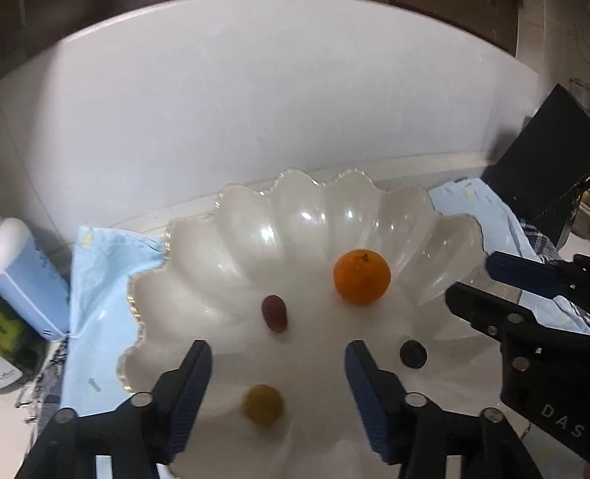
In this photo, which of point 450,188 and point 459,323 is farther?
point 450,188

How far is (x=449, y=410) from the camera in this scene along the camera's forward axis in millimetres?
143

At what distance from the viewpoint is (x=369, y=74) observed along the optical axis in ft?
0.800

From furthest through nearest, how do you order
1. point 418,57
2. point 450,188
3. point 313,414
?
point 450,188 → point 418,57 → point 313,414

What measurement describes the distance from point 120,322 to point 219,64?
23.9 cm

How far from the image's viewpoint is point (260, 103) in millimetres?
227

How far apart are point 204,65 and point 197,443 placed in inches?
10.09

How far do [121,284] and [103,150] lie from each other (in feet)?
0.429

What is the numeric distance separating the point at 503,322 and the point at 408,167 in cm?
27.6

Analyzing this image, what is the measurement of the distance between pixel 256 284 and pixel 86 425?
0.189 meters

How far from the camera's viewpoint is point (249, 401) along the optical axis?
15.6 cm

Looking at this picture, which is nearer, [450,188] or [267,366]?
[267,366]

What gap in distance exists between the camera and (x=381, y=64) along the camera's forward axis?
0.789 feet

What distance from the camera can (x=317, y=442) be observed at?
0.463ft

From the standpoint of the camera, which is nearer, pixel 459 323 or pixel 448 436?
pixel 448 436

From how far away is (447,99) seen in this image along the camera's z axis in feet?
0.973

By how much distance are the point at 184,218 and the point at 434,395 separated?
0.771 ft

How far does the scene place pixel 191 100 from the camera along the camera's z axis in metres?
0.201

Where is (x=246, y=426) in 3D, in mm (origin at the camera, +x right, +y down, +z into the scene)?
(-28, 113, 143)

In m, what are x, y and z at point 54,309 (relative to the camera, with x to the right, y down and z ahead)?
(-0.216, 0.056, 0.180)

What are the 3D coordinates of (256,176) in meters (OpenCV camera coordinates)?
(-0.037, -0.063, 0.273)

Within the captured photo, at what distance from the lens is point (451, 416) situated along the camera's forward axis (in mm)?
65

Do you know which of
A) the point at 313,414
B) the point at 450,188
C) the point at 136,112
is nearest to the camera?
the point at 313,414
